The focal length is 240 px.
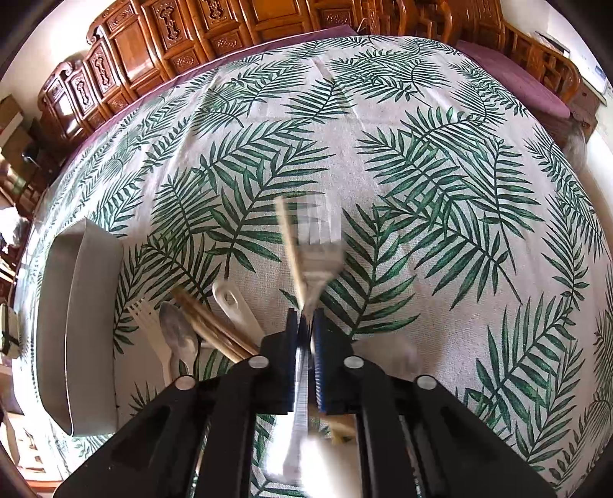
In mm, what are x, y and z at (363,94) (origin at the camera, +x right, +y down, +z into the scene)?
(66, -186, 214)

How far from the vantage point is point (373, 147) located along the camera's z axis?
178 mm

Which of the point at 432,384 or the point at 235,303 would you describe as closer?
the point at 432,384

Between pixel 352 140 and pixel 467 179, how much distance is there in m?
0.10

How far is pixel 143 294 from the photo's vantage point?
6.55 inches

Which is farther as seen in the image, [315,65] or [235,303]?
[315,65]

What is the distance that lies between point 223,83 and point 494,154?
396 mm

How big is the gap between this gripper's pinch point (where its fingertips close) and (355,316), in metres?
0.03

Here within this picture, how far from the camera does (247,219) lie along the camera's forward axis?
0.17 m

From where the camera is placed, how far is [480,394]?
97 mm

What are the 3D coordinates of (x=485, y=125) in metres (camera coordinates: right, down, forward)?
(0.201, -0.149, 0.173)

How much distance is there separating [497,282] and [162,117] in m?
0.49

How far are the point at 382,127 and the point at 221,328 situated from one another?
0.21 meters

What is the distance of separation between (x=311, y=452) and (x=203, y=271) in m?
0.14

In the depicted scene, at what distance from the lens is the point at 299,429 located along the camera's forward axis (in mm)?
109

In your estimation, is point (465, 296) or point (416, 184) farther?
point (416, 184)

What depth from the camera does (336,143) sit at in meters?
0.19

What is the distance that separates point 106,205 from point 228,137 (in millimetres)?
204

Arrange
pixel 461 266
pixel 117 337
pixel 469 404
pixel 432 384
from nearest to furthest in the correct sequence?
1. pixel 432 384
2. pixel 469 404
3. pixel 461 266
4. pixel 117 337

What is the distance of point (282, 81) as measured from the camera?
0.840 ft

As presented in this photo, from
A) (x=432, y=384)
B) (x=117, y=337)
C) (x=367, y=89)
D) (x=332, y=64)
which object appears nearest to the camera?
(x=432, y=384)

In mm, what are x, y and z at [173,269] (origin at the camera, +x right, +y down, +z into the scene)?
(-106, 8, 170)

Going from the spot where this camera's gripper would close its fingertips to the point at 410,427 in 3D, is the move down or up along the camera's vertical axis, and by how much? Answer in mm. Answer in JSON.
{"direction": "down", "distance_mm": 17}

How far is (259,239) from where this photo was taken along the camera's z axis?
0.537ft

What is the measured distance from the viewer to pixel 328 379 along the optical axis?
2.89 inches

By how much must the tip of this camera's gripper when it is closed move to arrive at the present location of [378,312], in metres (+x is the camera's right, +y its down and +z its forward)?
(0.042, -0.005, 0.002)

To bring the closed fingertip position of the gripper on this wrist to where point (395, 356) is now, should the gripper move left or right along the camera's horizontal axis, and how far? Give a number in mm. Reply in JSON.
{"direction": "right", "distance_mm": 50}
